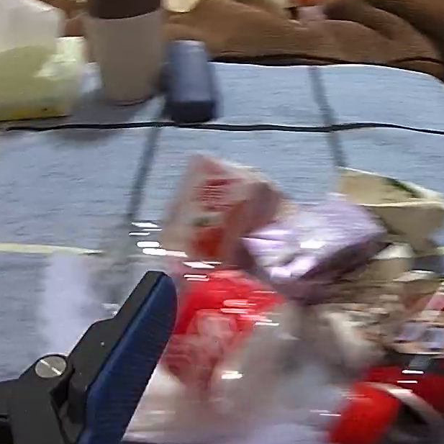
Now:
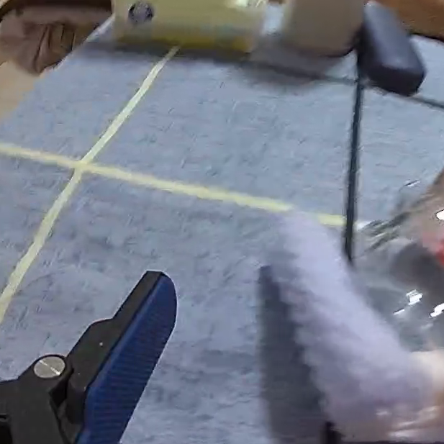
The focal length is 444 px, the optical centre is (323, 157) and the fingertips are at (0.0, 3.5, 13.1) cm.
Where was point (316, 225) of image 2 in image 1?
[73, 262]
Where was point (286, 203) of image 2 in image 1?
[76, 246]
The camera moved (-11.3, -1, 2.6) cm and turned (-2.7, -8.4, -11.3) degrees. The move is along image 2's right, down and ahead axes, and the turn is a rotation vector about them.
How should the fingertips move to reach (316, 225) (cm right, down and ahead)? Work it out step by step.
In image 1: (73, 262)
Lens distortion: too large to triangulate
Depth by eye ≈ 21.5 cm
Right of the camera = (x − centre x) × depth / focal length = (316 − 323) × 21.5 / 444 = -0.3 cm
Down from the camera = (y − centre y) × depth / focal length = (225 − 157) × 21.5 / 444 = 3.3 cm
From the fingertips = (right, down, depth) − fingertips = (-0.3, 3.3, 21.5) − (0.0, 3.5, 13.1) = (-0.3, -0.2, 8.4) cm
Is that point where the fingertips would close? no
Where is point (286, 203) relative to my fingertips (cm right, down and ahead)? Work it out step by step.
In image 1: (76, 246)
Lens distortion: too large to triangulate
Depth by eye ≈ 25.5 cm
Right of the camera = (x − centre x) × depth / focal length = (286 − 323) × 25.5 / 444 = -2.1 cm
Down from the camera = (y − centre y) × depth / focal length = (203 − 157) × 25.5 / 444 = 2.6 cm
From the fingertips = (right, down, depth) − fingertips = (-2.1, 2.6, 25.5) − (0.0, 3.5, 13.1) = (-2.1, -0.9, 12.4) cm
Is that point where the fingertips would close? no
